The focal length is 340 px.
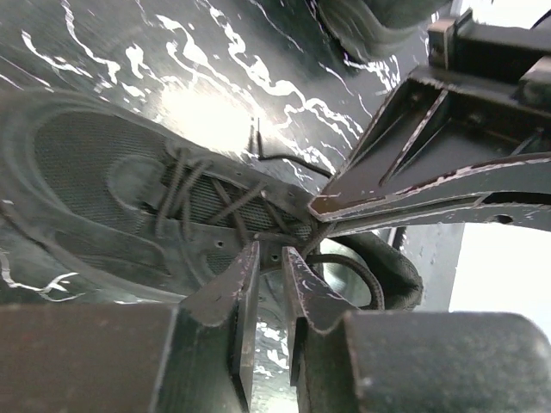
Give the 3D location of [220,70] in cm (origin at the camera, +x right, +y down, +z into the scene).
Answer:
(-4.7, -11.7, 28.1)

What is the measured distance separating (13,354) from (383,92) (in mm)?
429

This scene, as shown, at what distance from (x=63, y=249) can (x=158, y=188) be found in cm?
6.7

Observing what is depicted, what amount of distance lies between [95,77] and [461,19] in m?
0.22

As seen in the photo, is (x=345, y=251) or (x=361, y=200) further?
(x=345, y=251)

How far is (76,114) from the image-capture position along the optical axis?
16.5 centimetres

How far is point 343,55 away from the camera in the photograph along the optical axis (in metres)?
0.37

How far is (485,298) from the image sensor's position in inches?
19.33

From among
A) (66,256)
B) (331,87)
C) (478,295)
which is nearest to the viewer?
(66,256)

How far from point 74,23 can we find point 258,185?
176 mm

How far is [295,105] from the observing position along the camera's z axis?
324 mm

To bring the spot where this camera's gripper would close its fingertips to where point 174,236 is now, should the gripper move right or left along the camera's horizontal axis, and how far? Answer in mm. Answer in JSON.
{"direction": "left", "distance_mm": 51}

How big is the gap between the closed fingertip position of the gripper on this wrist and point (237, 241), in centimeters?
3.4

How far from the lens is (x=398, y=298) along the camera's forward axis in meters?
0.22

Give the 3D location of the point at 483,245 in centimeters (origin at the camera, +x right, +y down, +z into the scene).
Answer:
(31.0, 5.4, 49.8)

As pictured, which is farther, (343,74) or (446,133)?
(343,74)

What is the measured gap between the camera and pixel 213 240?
0.581 ft

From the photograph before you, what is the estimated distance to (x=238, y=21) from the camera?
295 mm

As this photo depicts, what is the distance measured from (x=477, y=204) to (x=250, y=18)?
26.0 cm

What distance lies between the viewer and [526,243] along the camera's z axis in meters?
0.59

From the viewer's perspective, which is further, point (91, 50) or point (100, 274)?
point (91, 50)

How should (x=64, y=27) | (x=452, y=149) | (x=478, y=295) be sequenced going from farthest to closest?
(x=478, y=295)
(x=64, y=27)
(x=452, y=149)

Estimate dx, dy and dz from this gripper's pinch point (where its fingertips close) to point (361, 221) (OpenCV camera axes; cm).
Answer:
(4.1, -1.4, 0.8)

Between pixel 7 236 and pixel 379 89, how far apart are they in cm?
38.1

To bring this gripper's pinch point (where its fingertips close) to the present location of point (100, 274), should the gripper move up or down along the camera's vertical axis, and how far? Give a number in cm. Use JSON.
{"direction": "down", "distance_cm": 1.9}

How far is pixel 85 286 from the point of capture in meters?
0.21

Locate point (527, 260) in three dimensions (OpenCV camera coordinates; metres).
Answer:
(0.440, 0.089, 0.582)
